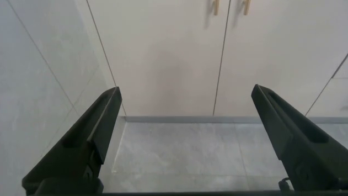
Input: Verify: the grey floor @ <186, 153> has smaller depth from the camera than the double cabinet doors @ <163, 53>.
Output: no
Input: Verify: the point at <78, 16> has smaller depth from the camera than the point at <294, 101>.
Output: yes
Input: Verify: the point at <302, 84> has smaller depth from the camera than the point at <34, 37>.
Output: no
Input: Verify: the point at <43, 20> has smaller depth from the camera than the point at <217, 147>.
Output: yes
Input: How far is the grey floor @ <186, 153> to the double cabinet doors @ <163, 53>? Round it. Reply in plain English.
Output: ~45 centimetres
Input: The point at <34, 37> to the point at <78, 16>, how far? Round it. Reply in plain English.
Output: Roughly 18 centimetres.
